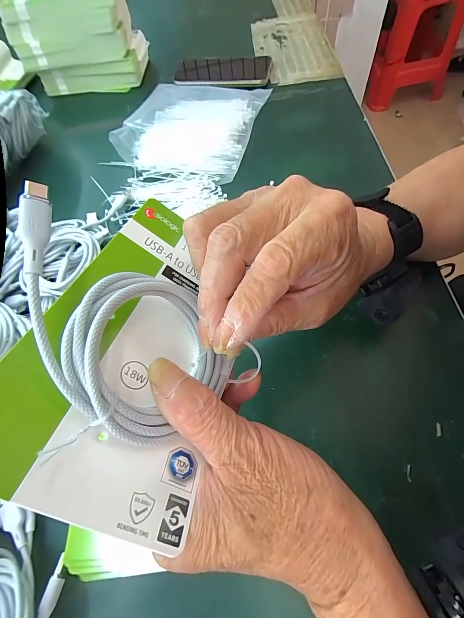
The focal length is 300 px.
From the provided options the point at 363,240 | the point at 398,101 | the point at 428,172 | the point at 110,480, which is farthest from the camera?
the point at 398,101

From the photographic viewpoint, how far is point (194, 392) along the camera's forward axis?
144 mm

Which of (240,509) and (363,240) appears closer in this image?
(240,509)

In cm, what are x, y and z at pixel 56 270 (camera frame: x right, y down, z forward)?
(-18.7, -4.0, 32.1)

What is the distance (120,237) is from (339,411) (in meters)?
0.224

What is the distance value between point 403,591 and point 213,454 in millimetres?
99

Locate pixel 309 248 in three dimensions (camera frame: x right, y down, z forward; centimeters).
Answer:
(3.5, -2.7, 13.6)

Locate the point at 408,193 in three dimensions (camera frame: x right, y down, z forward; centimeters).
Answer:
(15.7, -10.3, 26.9)

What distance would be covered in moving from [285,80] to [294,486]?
0.570 meters

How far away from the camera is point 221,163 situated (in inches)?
15.79

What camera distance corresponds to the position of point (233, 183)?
1.248 ft

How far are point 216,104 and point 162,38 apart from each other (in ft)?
1.150

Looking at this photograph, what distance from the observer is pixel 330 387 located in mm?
273

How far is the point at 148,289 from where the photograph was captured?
148mm

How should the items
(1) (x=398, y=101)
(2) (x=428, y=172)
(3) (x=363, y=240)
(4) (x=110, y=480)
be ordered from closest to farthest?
(4) (x=110, y=480), (3) (x=363, y=240), (2) (x=428, y=172), (1) (x=398, y=101)

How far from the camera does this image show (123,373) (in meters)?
0.150

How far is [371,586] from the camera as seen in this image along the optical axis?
12.7 cm

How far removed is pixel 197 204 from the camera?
0.373m

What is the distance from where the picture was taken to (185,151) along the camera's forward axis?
412mm

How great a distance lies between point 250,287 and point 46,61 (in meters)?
0.587

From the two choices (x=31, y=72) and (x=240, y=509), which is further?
(x=31, y=72)

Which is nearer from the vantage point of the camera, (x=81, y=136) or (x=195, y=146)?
(x=195, y=146)

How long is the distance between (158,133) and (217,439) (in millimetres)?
442
